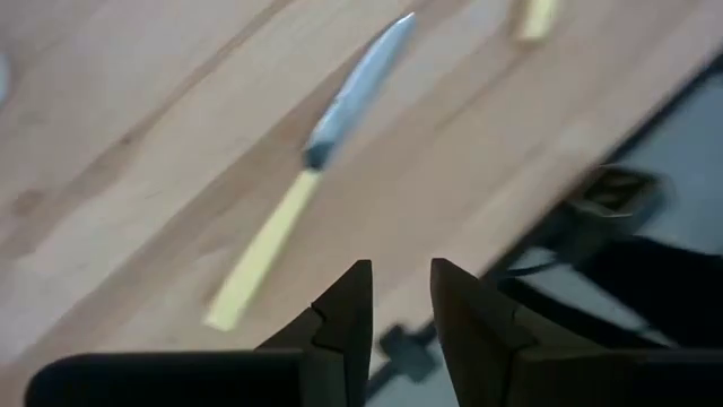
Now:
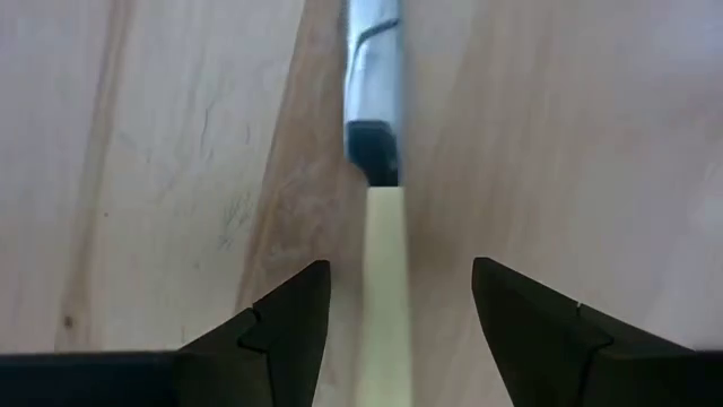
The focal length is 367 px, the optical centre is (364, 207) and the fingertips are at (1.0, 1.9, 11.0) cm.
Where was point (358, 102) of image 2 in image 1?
[325, 129]
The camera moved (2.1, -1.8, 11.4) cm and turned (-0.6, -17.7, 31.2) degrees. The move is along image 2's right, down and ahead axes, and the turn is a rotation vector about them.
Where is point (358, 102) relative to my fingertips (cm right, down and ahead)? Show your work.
Match in image 1: (325, 129)
Lens distortion: small
With the camera's turn undone = (325, 129) rotated by (0.6, 17.7, -31.2) degrees = (398, 127)
Shift in x = 398 - 358 = 40 px
Pixels from centre = 398 - 364 = 34 px
Depth = (focal length · move right - pixels from centre · move ahead) / shift = (367 · 2.1 - 34 · 11.4) / 40 = (770.7 - 387.6) / 40 = 383.1 / 40 = 9.6 cm
Right of the camera = (x - centre x) · depth / focal length = (358 - 364) · 9.6 / 367 = -0.2 cm
Down from the camera = (y - centre y) · depth / focal length = (102 - 207) · 9.6 / 367 = -2.7 cm
Offset = (right, down, depth) - fingertips = (-0.2, -2.7, 9.6) - (1.0, 1.9, 11.0) = (-1.2, -4.6, -1.4) cm
Would the fingertips close on that exact spot? no
